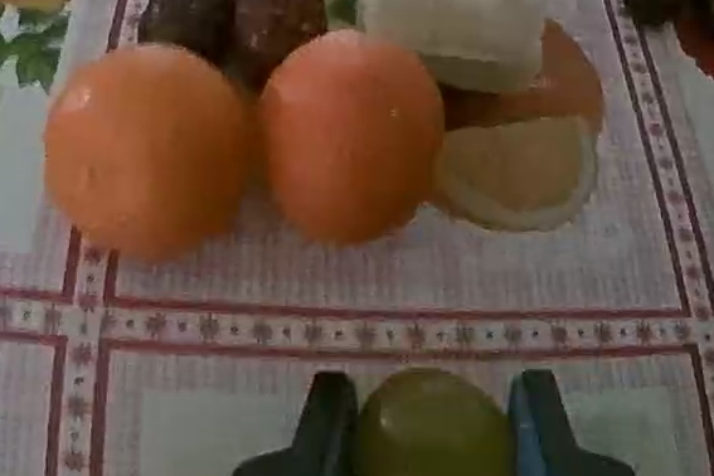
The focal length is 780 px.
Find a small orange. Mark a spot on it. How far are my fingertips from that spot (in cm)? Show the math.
Where the fingertips would meet: pixel (427, 396), depth ≈ 13.1 cm
Small orange: pixel (150, 130), depth ≈ 11.3 cm
Forward = object depth − fingertip depth = 11.3 − 13.1 = -1.8 cm
Right of the fingertips ≈ -4.3 cm
Down from the fingertips ≈ -4.5 cm
Straight-line distance = √(forward² + right² + down²) = √((-1.8)² + (-4.3)² + (-4.5)²) = 6.5 cm
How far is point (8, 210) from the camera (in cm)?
13.0
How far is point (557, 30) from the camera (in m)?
0.19
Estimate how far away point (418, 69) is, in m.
0.13
